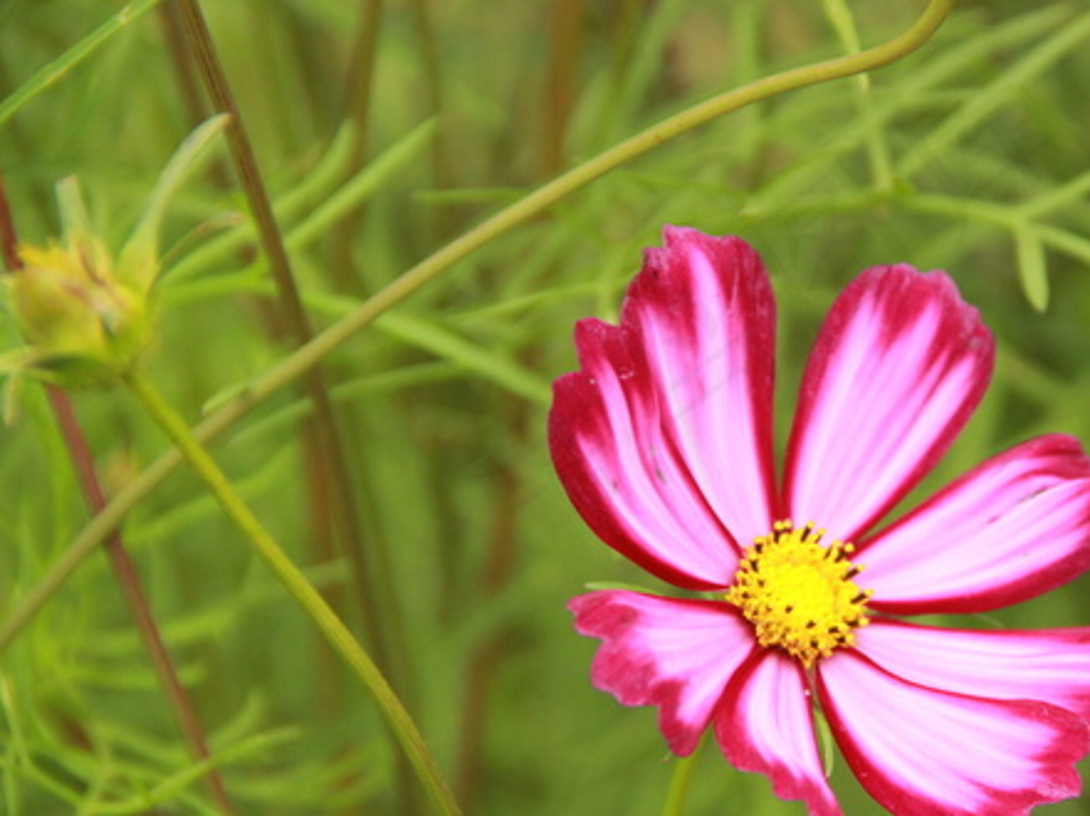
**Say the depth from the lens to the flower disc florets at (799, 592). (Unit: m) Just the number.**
0.287

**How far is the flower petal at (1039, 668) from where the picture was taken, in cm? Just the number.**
28.7

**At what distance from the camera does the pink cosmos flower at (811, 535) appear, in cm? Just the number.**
30.9

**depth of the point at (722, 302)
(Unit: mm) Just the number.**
282

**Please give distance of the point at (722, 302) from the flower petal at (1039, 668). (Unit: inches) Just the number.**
2.0

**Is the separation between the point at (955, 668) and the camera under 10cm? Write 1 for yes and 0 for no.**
0

